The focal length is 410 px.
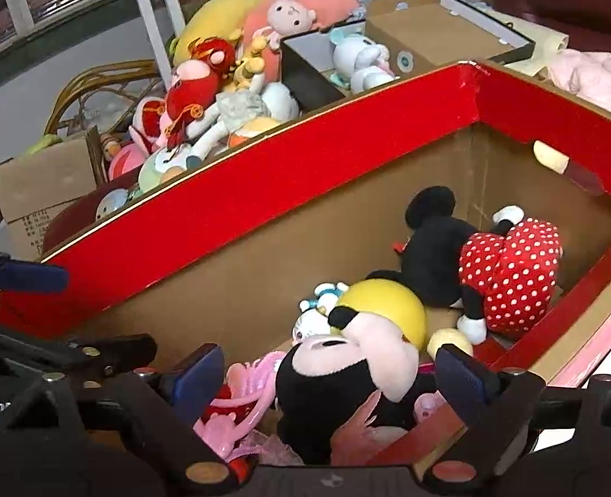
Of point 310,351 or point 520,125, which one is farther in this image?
point 520,125

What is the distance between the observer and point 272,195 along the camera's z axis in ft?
1.19

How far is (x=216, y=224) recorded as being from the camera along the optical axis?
350 millimetres

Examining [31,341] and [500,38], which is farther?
[500,38]

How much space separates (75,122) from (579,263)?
6.035ft

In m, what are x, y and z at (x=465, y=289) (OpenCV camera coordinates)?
(0.157, 0.040, 0.394)

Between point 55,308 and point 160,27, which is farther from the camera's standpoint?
point 160,27

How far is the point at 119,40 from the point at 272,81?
199.1cm

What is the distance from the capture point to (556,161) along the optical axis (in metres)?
0.35

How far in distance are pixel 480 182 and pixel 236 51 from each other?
0.83 meters

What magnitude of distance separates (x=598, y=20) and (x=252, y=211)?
1.09 m

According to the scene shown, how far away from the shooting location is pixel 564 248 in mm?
384

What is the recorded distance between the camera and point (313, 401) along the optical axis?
0.28 m

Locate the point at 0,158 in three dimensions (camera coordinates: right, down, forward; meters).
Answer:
(-1.996, -0.580, 2.161)

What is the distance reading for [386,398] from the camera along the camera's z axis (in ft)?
0.91

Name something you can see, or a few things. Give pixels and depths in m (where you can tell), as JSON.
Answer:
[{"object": "yellow ball", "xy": [388, 307]}, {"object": "polka-dot mouse plush", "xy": [484, 262], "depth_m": 0.376}]

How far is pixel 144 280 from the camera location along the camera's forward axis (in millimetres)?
341

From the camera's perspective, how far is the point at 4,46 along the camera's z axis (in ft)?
5.99
